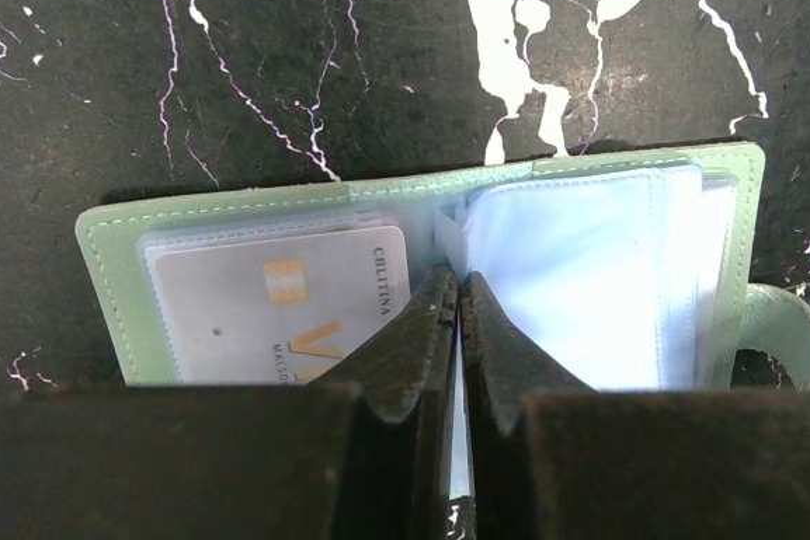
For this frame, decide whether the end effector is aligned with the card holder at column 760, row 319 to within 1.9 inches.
no

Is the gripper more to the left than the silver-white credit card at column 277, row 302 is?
no

